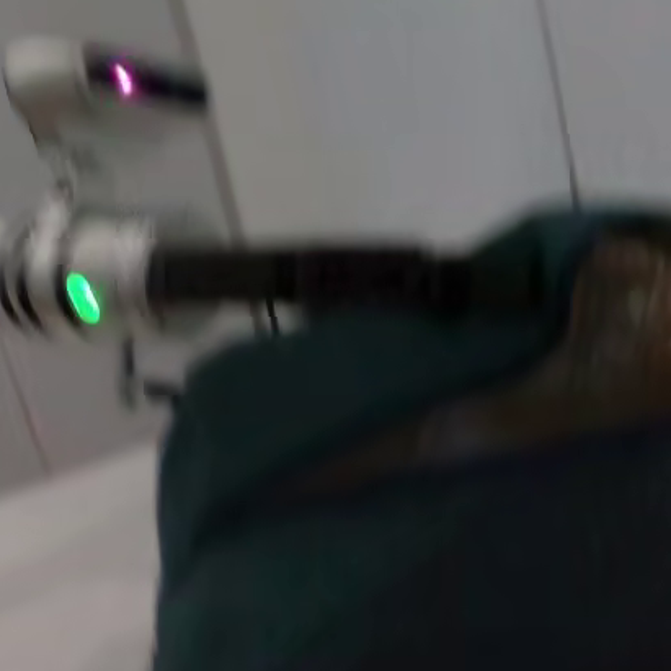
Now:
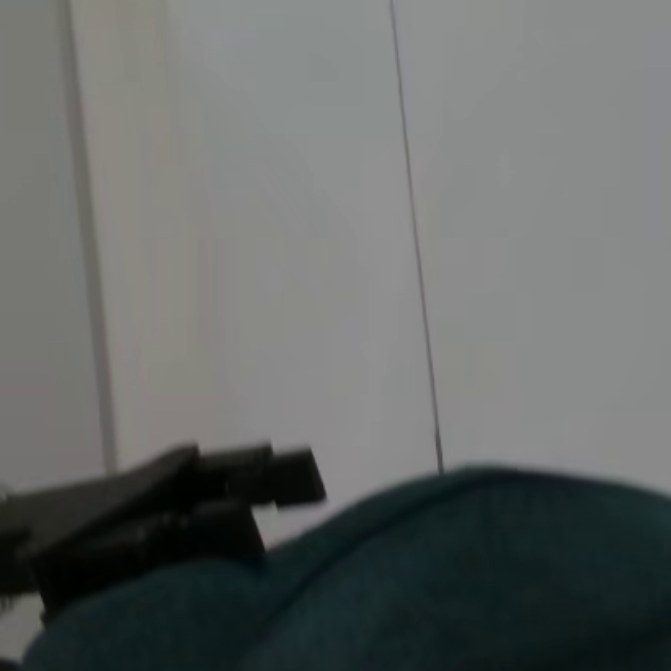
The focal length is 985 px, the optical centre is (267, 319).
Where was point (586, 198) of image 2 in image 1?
out of view
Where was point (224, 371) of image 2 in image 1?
[334, 155]
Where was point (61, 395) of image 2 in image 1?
[175, 195]
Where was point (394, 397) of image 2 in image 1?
[520, 172]
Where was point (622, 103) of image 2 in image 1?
out of view
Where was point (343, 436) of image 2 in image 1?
[468, 218]
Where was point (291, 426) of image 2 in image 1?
[411, 211]
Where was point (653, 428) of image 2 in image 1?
out of view
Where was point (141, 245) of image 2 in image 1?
[229, 21]
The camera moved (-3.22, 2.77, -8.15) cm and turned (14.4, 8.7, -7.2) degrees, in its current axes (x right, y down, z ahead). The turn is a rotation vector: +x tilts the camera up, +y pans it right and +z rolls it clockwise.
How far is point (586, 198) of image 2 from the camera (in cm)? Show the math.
In image 1: out of view, so can't triangulate
Estimated depth: about 60.0 cm
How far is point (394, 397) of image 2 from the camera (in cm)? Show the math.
In image 1: (520, 172)
Lens distortion: small
Corrected for the turn = (520, 172) rotated by (-14.4, -8.7, 7.2) degrees = (365, 444)
Shift in y = 444 - 397 = 47 px
Pixels from centre = 444 - 319 = 125 px
Depth = (focal length * move down - pixels from centre * move ahead) / shift = (985 * 2.77 - 125 * (-8.15)) / 47 = (2728.45 - (-1018.75)) / 47 = 3747.2 / 47 = 79.7 cm
